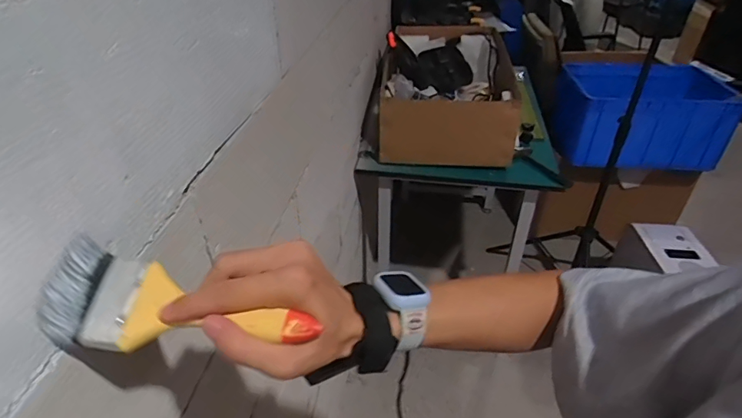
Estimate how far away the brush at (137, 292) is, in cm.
29.6
